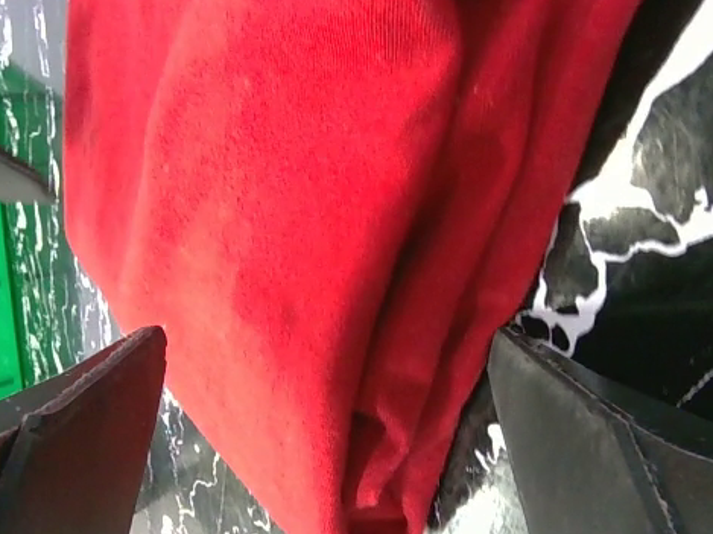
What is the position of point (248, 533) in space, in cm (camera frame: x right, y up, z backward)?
(-5.3, -13.0, -29.0)

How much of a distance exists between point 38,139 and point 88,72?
213 mm

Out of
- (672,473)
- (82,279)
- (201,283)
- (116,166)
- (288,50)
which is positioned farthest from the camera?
(82,279)

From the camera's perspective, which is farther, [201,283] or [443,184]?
[201,283]

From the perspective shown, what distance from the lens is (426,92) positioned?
106 millimetres

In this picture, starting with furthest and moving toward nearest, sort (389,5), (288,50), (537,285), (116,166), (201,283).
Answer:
(116,166), (201,283), (537,285), (288,50), (389,5)

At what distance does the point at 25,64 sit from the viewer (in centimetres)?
41.8

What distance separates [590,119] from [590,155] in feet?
0.034

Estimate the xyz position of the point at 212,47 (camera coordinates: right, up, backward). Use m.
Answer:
(-0.034, 0.052, -0.140)

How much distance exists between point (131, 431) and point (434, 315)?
70 mm

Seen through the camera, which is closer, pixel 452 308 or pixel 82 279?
pixel 452 308

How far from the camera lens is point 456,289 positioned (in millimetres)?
133

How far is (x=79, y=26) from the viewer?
24.7 cm

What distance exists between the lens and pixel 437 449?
0.165 metres

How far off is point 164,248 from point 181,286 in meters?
0.013

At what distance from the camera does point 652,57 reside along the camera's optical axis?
114 millimetres

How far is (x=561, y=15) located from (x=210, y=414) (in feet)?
0.510

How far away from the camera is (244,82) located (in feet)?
0.446

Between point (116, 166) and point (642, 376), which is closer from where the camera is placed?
point (642, 376)

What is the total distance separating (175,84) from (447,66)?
0.275ft

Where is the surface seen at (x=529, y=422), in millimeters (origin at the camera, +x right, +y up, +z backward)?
(35, -31, -122)

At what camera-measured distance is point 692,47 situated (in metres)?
0.109

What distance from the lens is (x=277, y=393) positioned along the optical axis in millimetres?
154
